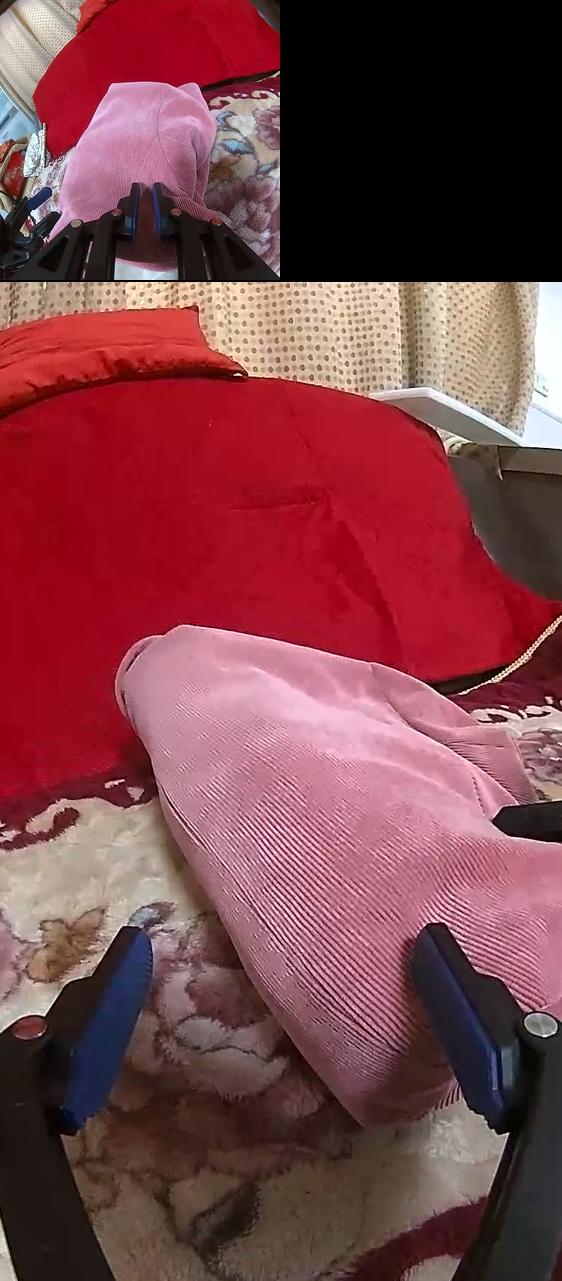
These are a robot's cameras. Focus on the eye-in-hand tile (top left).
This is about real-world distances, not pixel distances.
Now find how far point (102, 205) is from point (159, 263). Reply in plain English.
The distance from point (159, 263) to point (102, 205) is 76 mm.
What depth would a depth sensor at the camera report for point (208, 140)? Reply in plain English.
The depth at point (208, 140) is 129 mm.
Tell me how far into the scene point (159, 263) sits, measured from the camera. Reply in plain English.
The depth at point (159, 263) is 67 mm.
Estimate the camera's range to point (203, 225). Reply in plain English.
The depth of point (203, 225) is 61 mm.
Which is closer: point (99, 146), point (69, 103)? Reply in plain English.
Of point (99, 146) and point (69, 103), nearest the camera position is point (99, 146).
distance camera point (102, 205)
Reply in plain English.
From the lens, point (102, 205) is about 114 mm away.
